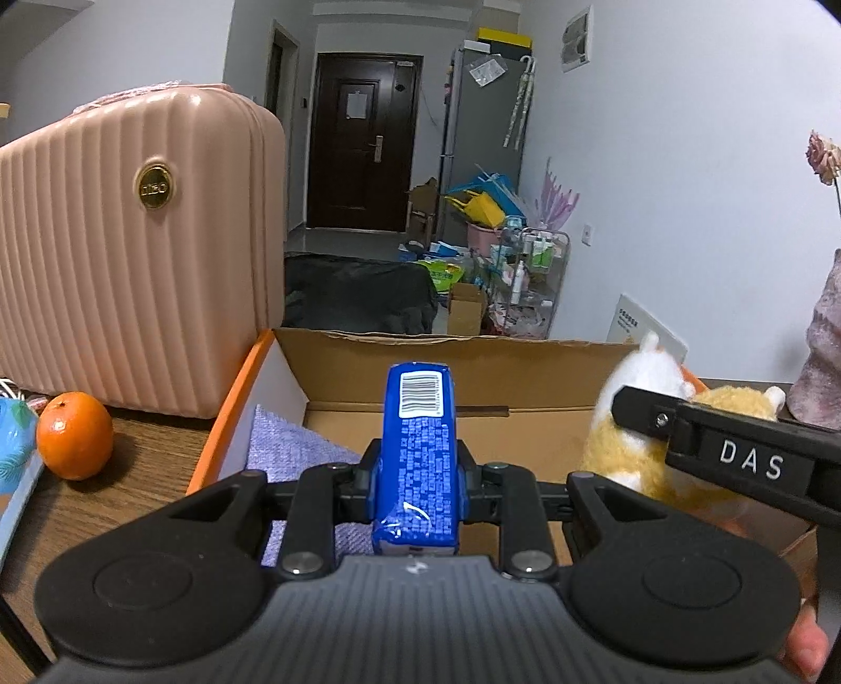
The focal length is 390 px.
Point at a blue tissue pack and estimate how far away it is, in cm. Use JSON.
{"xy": [416, 519], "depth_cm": 10.3}
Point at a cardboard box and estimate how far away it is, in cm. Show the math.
Position in the image: (465, 307)
Endpoints: (448, 308), (484, 311)
Span in pixels = sqrt((484 - 448)^2 + (311 - 308)^2) = 36 px
Actual span: about 17.6 cm
Depth = focal length * actual span / span in pixels = 390 * 17.6 / 36 = 190.7 cm
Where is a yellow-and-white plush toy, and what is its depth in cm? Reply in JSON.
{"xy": [632, 459], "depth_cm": 14.9}
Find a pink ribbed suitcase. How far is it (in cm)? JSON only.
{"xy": [144, 231], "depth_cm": 18.0}
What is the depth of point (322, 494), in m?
0.09
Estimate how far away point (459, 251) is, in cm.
256.4
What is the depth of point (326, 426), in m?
0.28
